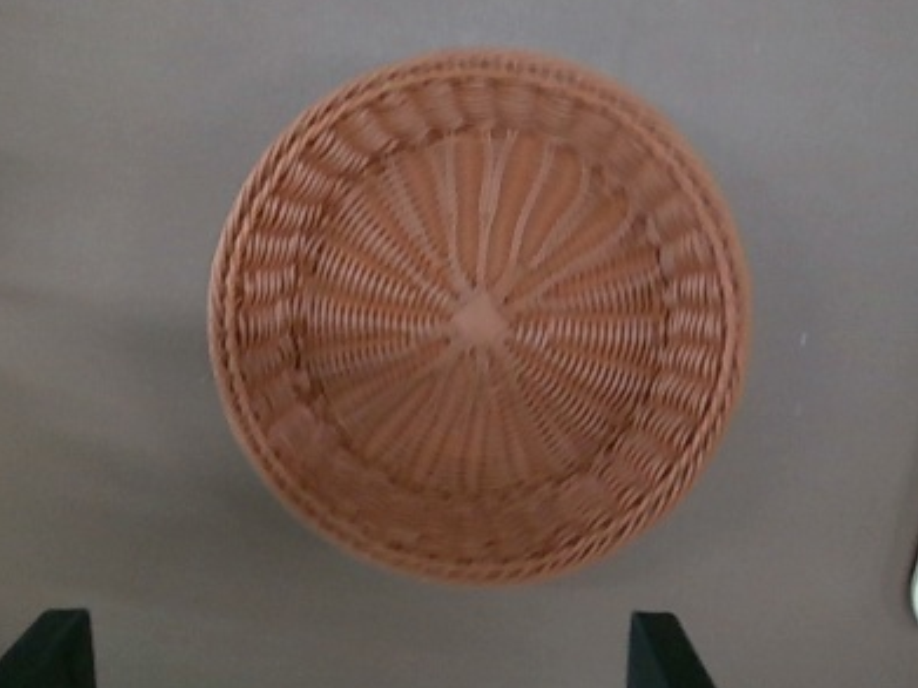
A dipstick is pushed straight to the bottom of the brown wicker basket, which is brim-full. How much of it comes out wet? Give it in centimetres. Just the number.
4

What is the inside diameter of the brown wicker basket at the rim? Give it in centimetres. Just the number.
27

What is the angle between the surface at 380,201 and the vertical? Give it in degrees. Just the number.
87

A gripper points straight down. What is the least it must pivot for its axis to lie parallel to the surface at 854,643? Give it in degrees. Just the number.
90

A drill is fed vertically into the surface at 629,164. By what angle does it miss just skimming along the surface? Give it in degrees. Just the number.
32

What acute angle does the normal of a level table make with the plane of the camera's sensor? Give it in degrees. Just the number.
81

